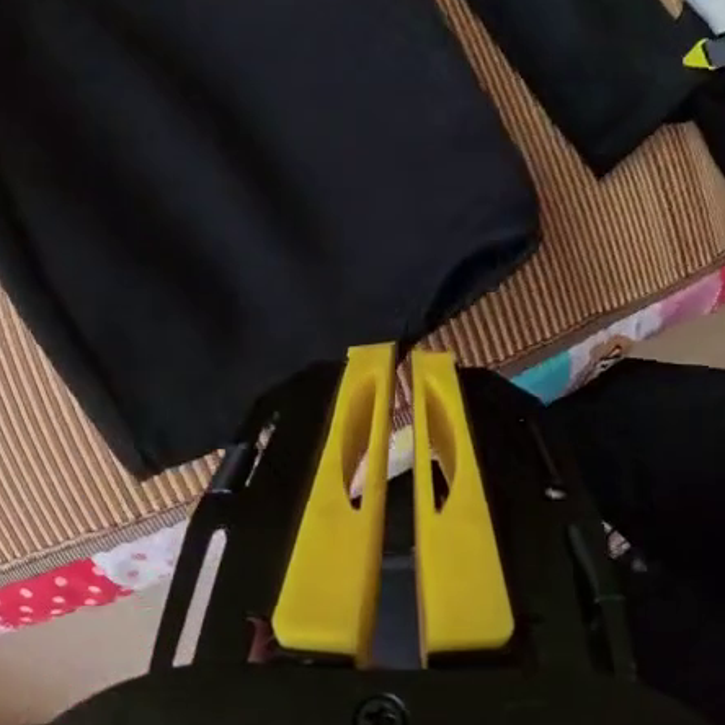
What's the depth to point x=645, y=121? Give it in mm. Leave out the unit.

241

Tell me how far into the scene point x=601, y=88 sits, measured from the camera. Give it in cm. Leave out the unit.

23.4

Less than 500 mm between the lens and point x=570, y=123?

yes

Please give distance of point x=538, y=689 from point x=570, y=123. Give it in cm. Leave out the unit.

29.7

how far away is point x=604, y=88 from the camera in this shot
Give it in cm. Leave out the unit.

23.4

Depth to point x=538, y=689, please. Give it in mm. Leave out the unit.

47

